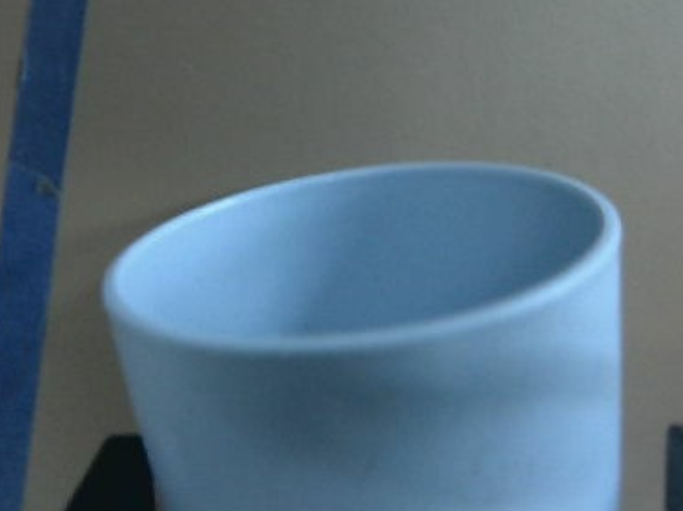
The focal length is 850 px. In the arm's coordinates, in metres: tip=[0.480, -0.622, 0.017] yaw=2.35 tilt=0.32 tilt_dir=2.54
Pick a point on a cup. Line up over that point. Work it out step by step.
Cup: pixel (370, 353)
Going straight down, the gripper lands at: (403, 450)
Offset right in the image ≈ -0.017 m
Offset up in the image ≈ 0.030 m
Image right, in the arm's axes = (cos(yaw), sin(yaw)) = (cos(2.35), sin(2.35)) = (-0.703, 0.711)
Image up, in the arm's axes = (-sin(yaw), cos(yaw)) = (-0.711, -0.703)
Move = offset right × image right + offset up × image up = -0.017 × (-0.703, 0.711) + 0.030 × (-0.711, -0.703) = (-0.009, -0.033) m
New position = tip + move = (0.480, -0.622) + (-0.009, -0.033) = (0.471, -0.655) m
Distance to move = √((-0.009)² + (-0.033)²) = 0.034 m
Already lined up (within 0.02 m)? 0.034 ≥ 0.02, so no
